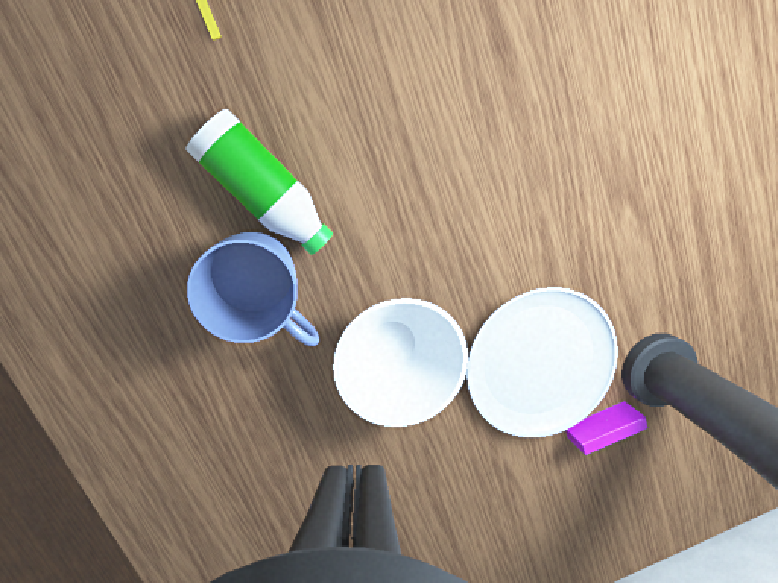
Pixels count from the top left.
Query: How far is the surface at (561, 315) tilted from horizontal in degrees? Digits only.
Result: 2
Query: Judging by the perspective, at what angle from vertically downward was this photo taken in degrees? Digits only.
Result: 17
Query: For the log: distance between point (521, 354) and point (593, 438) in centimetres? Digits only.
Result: 12.7
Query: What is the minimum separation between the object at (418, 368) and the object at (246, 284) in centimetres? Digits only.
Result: 2.0
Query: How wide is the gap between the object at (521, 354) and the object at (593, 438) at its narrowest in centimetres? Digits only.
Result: 0.6
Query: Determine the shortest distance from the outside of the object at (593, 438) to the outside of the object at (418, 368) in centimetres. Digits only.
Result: 18.4
